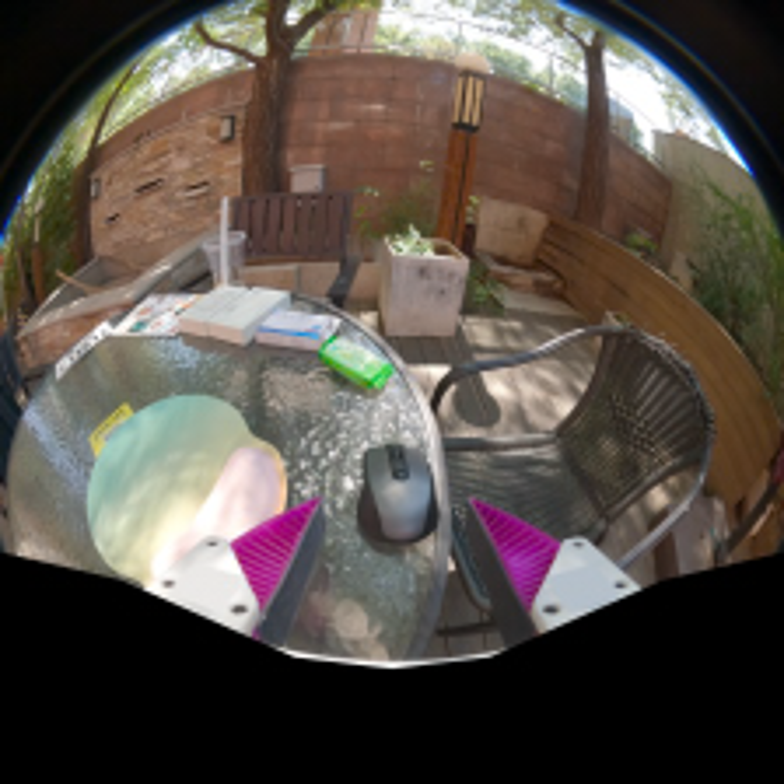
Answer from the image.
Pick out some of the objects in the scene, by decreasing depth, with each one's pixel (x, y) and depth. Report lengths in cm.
- white square planter: [418, 295], 161.6 cm
- wooden bench: [278, 225], 98.7 cm
- black wicker chair: [642, 418], 51.7 cm
- clear plastic cup: [236, 239], 45.1 cm
- white book: [306, 330], 39.2 cm
- white book: [239, 320], 38.8 cm
- white book: [194, 320], 38.7 cm
- green packet: [341, 355], 35.7 cm
- pastel mouse pad: [176, 474], 22.7 cm
- gray computer mouse: [397, 505], 21.4 cm

